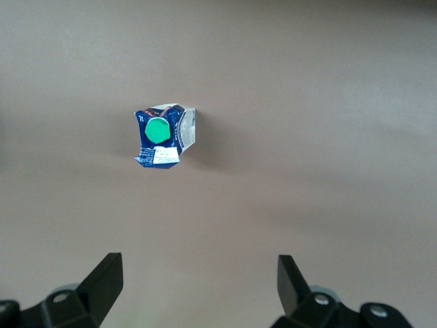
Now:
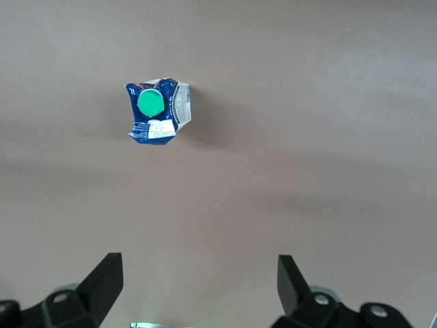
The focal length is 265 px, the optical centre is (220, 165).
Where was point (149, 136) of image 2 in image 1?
[154, 161]
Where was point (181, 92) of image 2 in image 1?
[187, 117]
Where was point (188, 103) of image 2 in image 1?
[193, 126]
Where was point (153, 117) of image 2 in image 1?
[159, 144]
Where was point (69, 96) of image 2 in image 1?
[80, 113]
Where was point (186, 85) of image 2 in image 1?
[192, 110]
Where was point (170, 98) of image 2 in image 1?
[176, 124]
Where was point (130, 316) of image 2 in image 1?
out of view
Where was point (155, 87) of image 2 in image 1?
[162, 114]
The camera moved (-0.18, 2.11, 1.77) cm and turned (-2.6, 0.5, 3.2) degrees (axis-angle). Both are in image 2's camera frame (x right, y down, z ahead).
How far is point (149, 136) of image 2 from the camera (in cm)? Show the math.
Match in image 1: (154, 161)
Lens distortion: small
Without the rotation = (154, 161) rotated by (2.6, -0.5, -3.2) degrees = (151, 153)
Disparity in y = 153 - 136 = 17 px
Pixels from centre = 153 - 165 = -12 px
Depth = (focal length · move down - pixels from centre · move ahead) / disparity = (265 · 2.11 - (-12) · 1.77) / 17 = (559.15 - (-21.24)) / 17 = 580.39 / 17 = 34.1 cm
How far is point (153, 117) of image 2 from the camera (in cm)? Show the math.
Match in image 1: (159, 144)
Lens distortion: small
Without the rotation = (159, 144) rotated by (2.6, -0.5, -3.2) degrees = (155, 135)
Disparity in y = 135 - 117 = 18 px
Pixels from centre = 135 - 165 = -30 px
Depth = (focal length · move down - pixels from centre · move ahead) / disparity = (265 · 2.11 - (-30) · 1.77) / 18 = (559.15 - (-53.1)) / 18 = 612.25 / 18 = 34.0 cm
